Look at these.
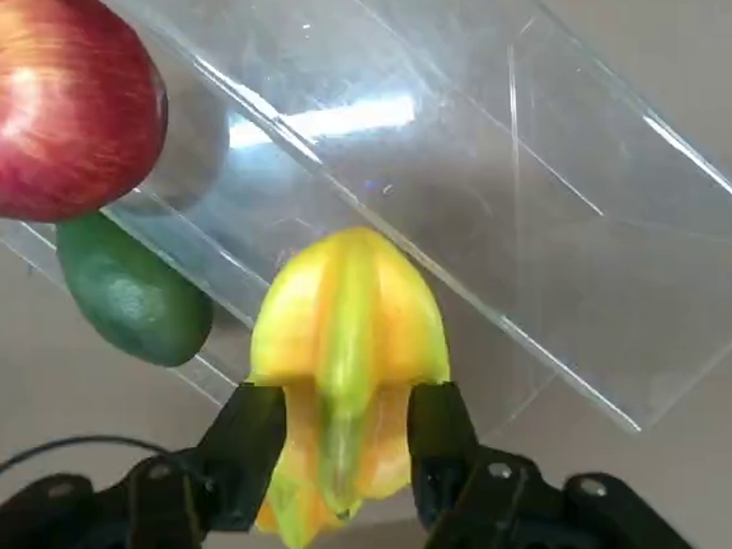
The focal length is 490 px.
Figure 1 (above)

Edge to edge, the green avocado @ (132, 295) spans 46 mm.
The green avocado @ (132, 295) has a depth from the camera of 225 mm.
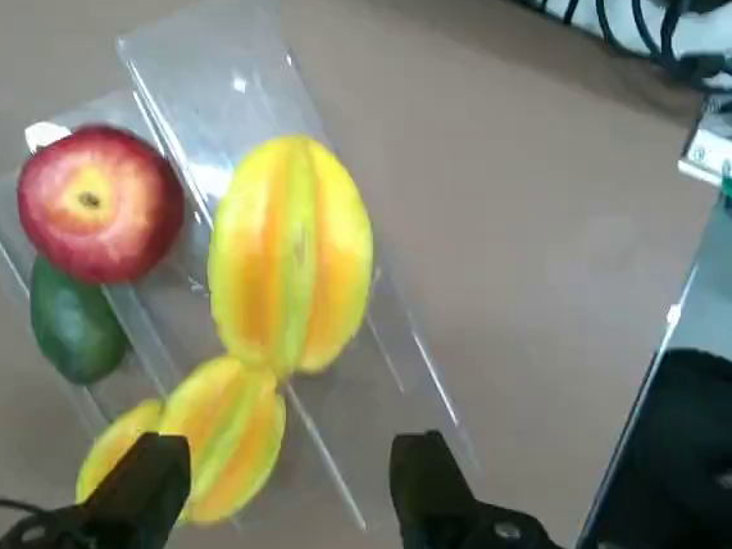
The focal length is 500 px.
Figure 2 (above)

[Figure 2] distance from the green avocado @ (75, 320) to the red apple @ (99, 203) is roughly 111 mm
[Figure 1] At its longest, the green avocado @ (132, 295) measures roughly 86 mm.
